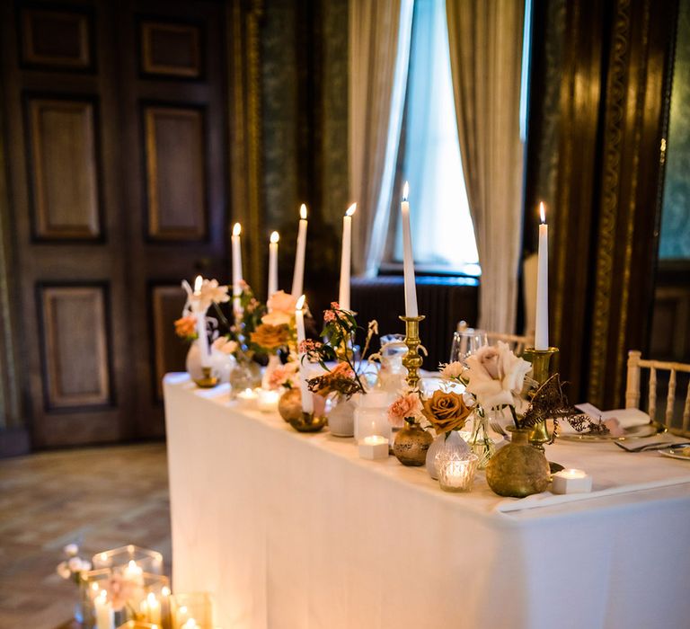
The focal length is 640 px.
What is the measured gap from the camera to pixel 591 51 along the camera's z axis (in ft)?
8.16

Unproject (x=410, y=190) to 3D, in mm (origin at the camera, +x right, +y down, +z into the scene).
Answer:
(372, -711, 3674)

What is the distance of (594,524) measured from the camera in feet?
3.34

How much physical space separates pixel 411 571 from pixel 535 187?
7.05 feet

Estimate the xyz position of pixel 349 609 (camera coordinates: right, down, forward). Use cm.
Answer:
(1, 60, 131)

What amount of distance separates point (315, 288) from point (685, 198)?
242cm

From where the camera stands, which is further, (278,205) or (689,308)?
(278,205)

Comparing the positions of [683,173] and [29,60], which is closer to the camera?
[683,173]

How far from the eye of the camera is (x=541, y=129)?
2.84 metres

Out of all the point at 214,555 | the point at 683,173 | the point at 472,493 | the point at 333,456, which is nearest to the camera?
the point at 472,493

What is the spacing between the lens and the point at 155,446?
418 cm

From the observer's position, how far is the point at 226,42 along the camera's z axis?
4.15m

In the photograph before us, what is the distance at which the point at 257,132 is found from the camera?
4293 millimetres

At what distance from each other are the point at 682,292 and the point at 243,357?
1.62 metres

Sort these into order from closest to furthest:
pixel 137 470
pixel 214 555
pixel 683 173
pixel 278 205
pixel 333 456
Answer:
pixel 333 456 → pixel 214 555 → pixel 683 173 → pixel 137 470 → pixel 278 205

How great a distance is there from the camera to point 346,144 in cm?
412

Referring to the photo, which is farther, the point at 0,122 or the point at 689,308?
the point at 0,122

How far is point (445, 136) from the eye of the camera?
136 inches

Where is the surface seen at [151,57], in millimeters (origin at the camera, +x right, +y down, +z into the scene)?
(-1202, -1597, 3992)

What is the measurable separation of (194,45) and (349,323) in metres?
3.35

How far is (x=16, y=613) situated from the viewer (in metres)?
2.20

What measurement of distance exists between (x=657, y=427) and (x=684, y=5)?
1590 millimetres

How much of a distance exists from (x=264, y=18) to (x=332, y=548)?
379cm
